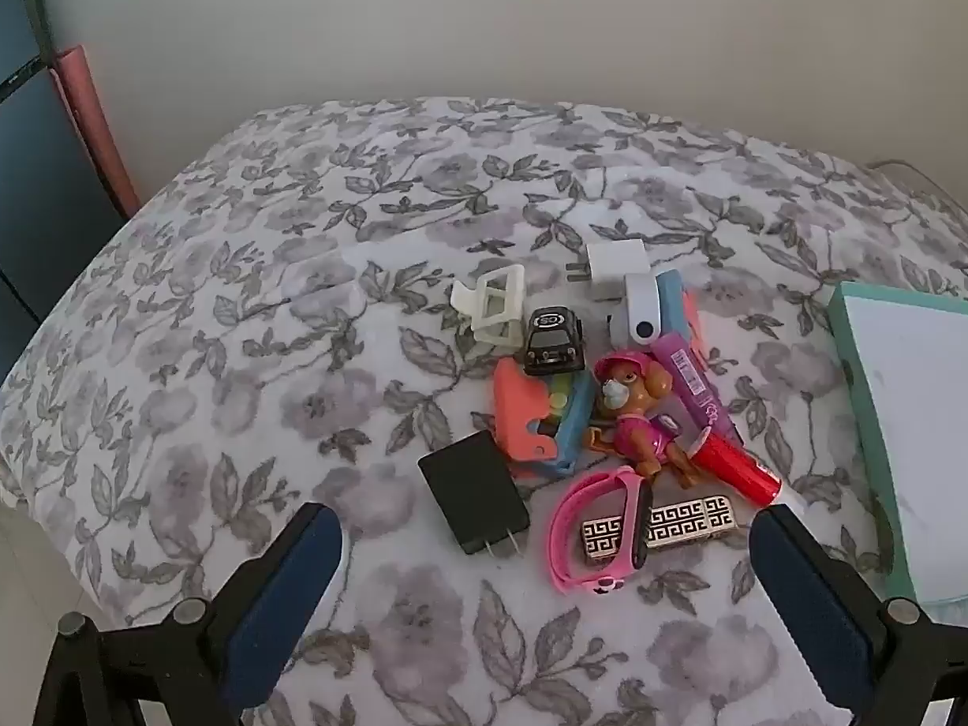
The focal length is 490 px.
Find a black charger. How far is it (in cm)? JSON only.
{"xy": [472, 492], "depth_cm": 23.5}
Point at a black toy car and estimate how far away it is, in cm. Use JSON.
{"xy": [553, 341], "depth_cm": 26.4}
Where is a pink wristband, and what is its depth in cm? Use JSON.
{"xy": [601, 538], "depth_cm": 23.1}
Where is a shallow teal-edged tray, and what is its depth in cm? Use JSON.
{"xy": [848, 341], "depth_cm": 28.3}
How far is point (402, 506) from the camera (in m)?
0.258
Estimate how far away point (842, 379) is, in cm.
29.1
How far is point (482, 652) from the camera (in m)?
0.209
